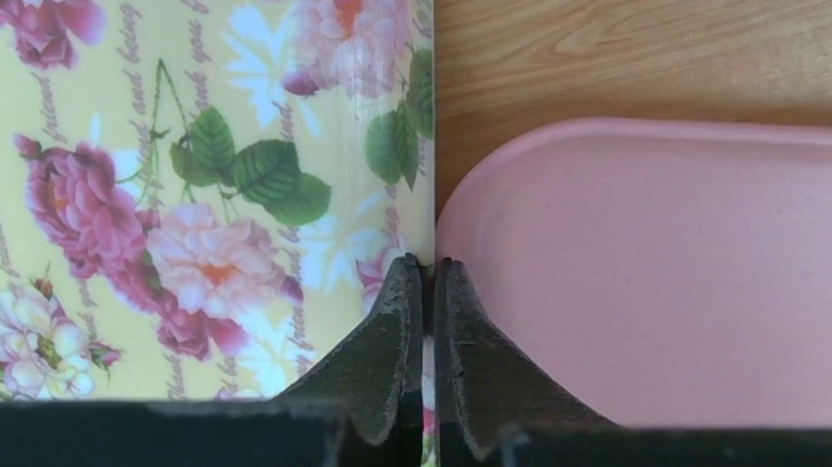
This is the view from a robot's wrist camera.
Query: Does hugging the right side of the frame give less or more clearance from the pink tray @ (767,275) than hugging the left side?
Result: less
Query: Were the photo reflected across its vertical midline, where would the floral plate @ (98,210) end up, right or left?
Result: right
Query: In a left-right mirrored copy of this photo, which side shows the floral plate @ (98,210), left or right?
Result: right
